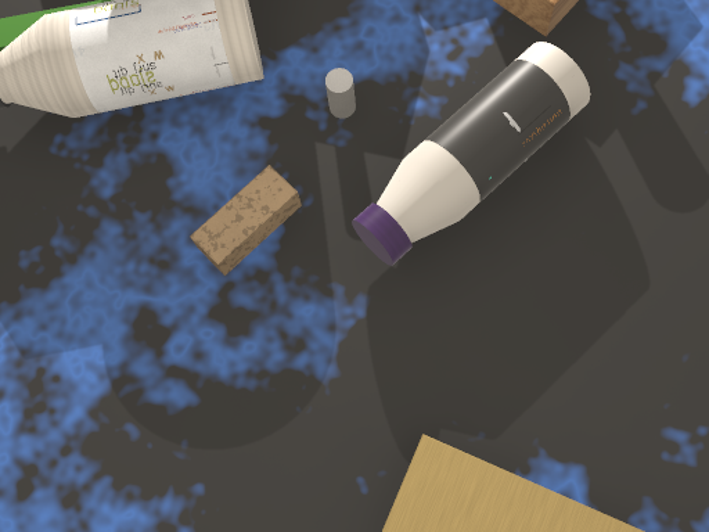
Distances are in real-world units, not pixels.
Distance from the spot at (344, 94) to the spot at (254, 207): 7.6 cm
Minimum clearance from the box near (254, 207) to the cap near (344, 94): 4.9 cm
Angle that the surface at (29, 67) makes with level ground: 37 degrees
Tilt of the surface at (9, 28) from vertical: 90 degrees
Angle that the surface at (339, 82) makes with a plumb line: 90 degrees
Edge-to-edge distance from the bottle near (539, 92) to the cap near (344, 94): 4.7 cm
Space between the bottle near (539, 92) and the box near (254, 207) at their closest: 3.3 cm
